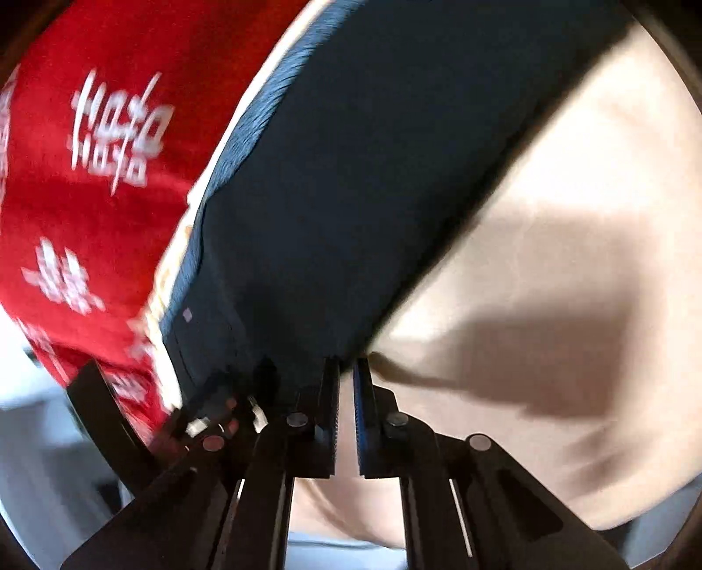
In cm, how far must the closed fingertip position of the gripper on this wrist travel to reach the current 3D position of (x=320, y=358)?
2.0

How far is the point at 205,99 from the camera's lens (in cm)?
18.0

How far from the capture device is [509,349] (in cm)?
8.7

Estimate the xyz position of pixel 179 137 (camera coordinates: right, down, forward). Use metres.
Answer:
(-0.172, -0.166, 0.204)

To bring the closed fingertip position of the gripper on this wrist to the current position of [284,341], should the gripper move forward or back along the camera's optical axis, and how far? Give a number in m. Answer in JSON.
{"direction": "forward", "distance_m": 0.031}

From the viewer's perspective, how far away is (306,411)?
0.271ft

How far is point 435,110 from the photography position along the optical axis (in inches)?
3.34

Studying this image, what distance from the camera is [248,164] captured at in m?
0.17

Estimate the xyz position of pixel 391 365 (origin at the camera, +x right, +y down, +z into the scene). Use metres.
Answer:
(0.021, 0.032, 0.121)

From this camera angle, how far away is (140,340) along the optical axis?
1.696 ft

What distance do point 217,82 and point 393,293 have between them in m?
0.25

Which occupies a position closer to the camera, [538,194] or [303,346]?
[538,194]

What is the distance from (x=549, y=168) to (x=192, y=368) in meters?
0.37

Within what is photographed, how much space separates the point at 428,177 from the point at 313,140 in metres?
0.07

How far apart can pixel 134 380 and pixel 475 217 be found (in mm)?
1136

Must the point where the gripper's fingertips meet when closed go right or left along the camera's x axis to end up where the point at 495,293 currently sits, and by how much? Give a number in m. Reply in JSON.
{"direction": "right", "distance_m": 0.054}

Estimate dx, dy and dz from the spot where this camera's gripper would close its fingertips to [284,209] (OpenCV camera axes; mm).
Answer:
(-37, -87, 19)

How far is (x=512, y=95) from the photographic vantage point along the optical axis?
6.5 centimetres

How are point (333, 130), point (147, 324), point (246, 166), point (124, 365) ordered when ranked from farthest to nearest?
point (124, 365)
point (147, 324)
point (246, 166)
point (333, 130)

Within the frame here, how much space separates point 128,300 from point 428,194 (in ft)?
1.73

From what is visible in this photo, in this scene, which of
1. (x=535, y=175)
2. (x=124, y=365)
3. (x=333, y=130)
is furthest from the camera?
(x=124, y=365)

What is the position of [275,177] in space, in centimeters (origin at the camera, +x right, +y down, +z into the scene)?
(-4.3, -7.3, 14.9)

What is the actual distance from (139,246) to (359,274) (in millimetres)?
366

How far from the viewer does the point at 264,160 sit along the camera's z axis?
154mm

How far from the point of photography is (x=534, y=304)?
7.9 centimetres

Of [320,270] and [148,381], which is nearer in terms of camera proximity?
[320,270]
